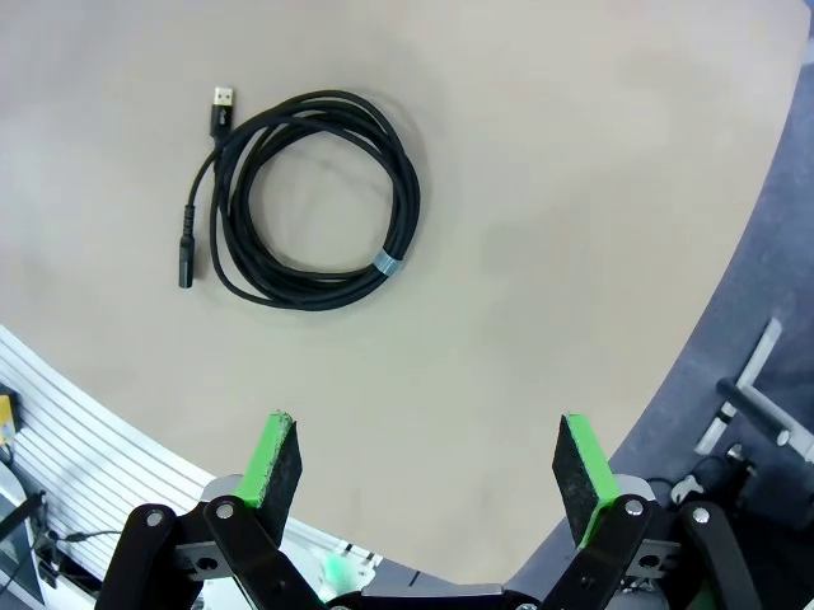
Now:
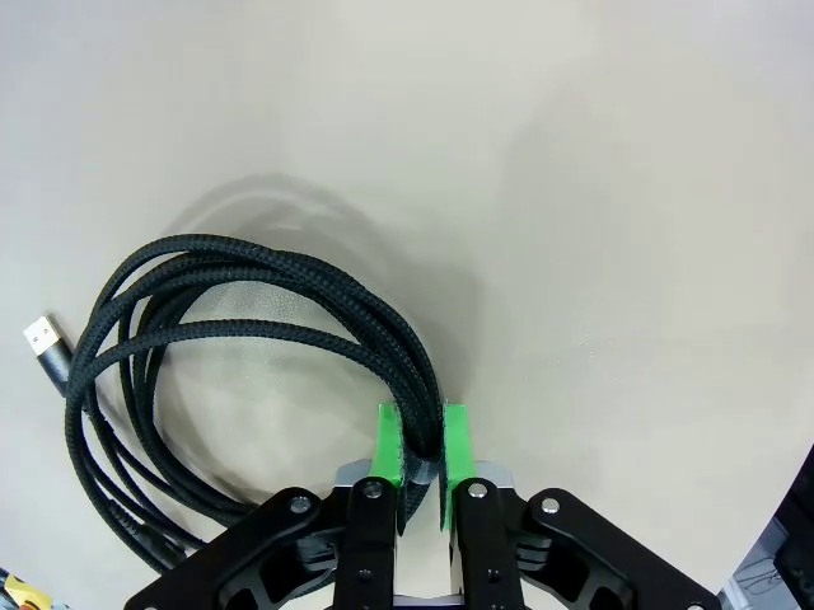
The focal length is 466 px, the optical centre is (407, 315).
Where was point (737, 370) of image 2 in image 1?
[598, 300]
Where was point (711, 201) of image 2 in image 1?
[597, 195]
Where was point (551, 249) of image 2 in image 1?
[504, 189]
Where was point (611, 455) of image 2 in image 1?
[510, 323]
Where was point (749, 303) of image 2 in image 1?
[612, 260]
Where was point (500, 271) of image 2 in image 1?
[477, 191]
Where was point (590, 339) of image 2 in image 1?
[513, 243]
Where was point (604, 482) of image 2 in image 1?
[503, 342]
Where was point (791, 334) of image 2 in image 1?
[641, 295]
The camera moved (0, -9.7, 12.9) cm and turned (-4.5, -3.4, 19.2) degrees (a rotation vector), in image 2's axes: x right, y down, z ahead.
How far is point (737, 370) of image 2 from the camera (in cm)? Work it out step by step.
Match in image 1: (598, 300)
Lens distortion: too large to triangulate
Depth ≈ 14.9 cm
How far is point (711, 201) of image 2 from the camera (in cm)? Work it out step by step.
Match in image 1: (597, 195)
Lens distortion: too large to triangulate
Depth ≈ 12.9 cm
